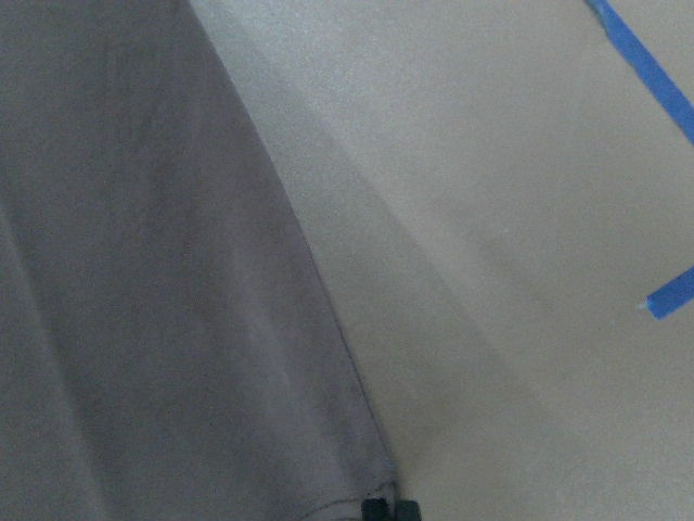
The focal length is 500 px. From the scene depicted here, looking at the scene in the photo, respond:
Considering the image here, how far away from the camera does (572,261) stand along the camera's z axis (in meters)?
0.203

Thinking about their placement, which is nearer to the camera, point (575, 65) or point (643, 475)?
point (643, 475)

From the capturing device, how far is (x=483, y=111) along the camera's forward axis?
0.216 metres

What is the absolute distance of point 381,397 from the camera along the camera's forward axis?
20.2 cm

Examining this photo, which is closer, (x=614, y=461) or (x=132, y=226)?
(x=614, y=461)

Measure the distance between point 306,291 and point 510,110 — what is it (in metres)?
0.116

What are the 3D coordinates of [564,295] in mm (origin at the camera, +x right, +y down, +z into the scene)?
(87, 15, 201)

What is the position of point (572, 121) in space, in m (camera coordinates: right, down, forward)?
(0.094, -0.058, 0.212)

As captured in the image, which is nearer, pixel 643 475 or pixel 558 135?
pixel 643 475

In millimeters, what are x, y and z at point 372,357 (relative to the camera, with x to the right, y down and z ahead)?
(10, 40, 204)

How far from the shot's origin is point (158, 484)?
0.204 m

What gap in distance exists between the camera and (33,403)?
0.213m

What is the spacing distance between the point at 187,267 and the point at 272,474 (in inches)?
3.65

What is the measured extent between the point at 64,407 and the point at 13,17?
0.189 m

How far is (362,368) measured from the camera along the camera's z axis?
20.4 centimetres

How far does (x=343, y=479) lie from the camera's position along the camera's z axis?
7.67 inches

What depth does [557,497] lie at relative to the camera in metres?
0.191

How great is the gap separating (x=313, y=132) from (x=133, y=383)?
132mm

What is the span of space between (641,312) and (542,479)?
0.076m

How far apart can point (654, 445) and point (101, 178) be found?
0.837 feet

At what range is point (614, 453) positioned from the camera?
191mm
